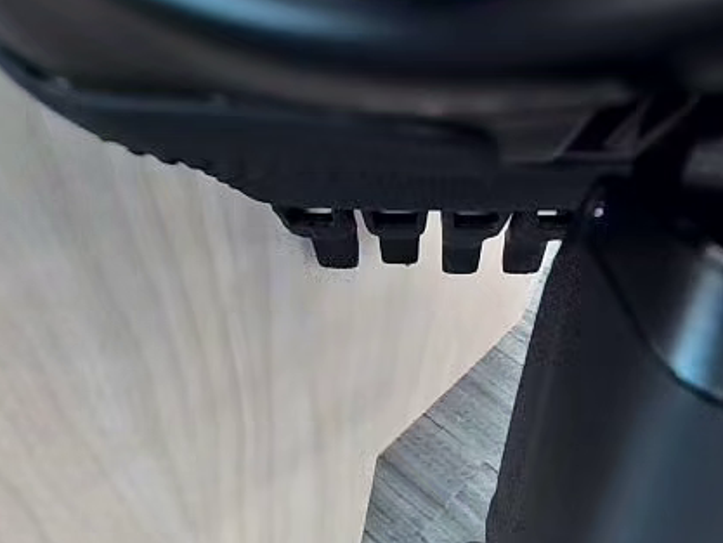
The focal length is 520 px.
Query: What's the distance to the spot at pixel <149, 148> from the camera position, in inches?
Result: 2.6 inches.
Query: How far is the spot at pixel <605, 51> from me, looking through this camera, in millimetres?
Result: 45 millimetres.
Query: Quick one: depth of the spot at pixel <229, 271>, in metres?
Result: 0.197 metres.
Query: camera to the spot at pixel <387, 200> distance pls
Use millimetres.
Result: 81 millimetres.
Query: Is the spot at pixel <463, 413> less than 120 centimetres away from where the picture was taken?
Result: Yes.
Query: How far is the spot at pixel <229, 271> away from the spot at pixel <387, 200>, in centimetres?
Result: 12.8 centimetres.
